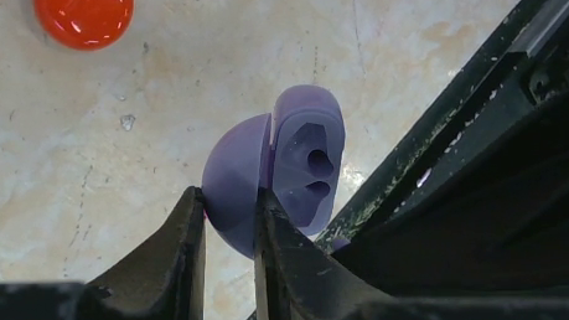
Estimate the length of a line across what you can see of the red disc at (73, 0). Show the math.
Physical size ≈ 4.7 cm
Edge pixels: (35, 0), (133, 0)
Size in pixels = 133 - 35 = 98 px
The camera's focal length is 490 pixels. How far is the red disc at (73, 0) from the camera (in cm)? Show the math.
Depth = focal length × physical size / size in pixels = 490 × 4.7 / 98 = 23.5 cm
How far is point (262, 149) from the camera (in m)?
0.128
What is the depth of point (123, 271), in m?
0.087
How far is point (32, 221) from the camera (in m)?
0.269
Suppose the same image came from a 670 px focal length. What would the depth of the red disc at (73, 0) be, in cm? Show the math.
Depth = focal length × physical size / size in pixels = 670 × 4.7 / 98 = 32.1 cm
